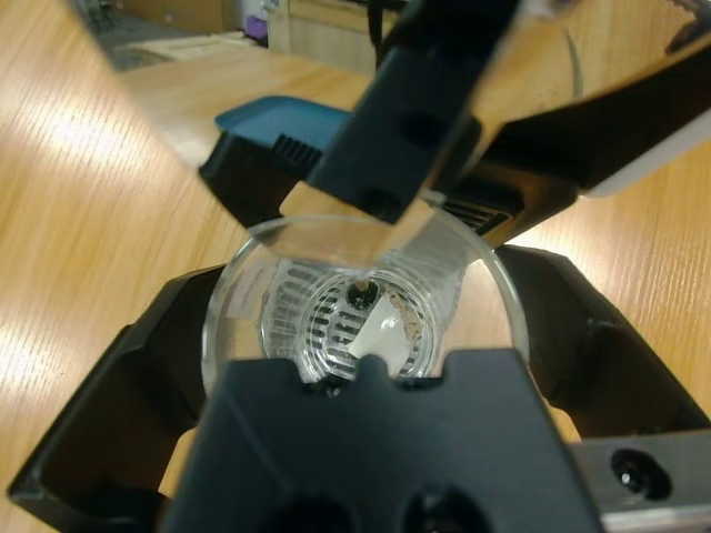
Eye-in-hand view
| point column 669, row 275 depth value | 18.6 cm |
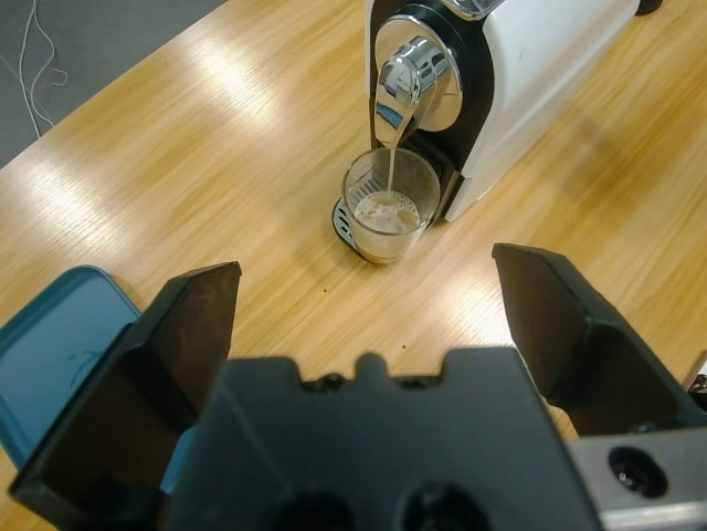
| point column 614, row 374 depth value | 7.2 cm |
